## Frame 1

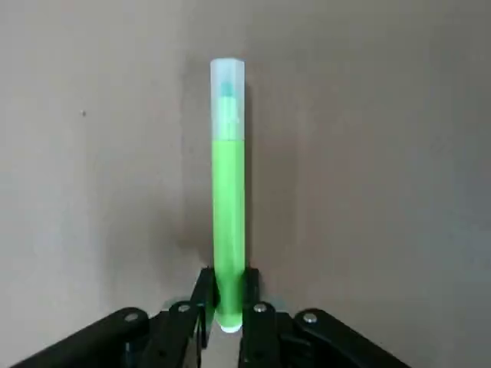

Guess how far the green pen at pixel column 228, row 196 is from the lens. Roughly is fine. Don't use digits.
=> five inches
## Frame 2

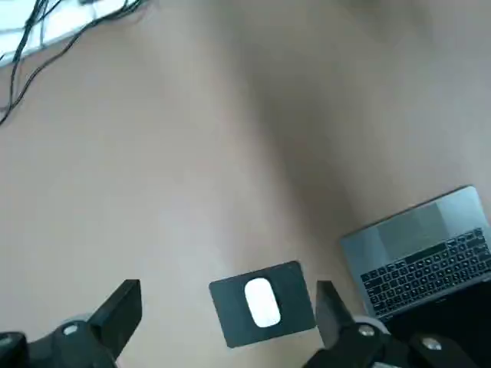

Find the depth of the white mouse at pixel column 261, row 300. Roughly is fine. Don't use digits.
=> twenty-six inches
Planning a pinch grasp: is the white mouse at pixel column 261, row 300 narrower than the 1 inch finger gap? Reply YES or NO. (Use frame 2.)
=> NO
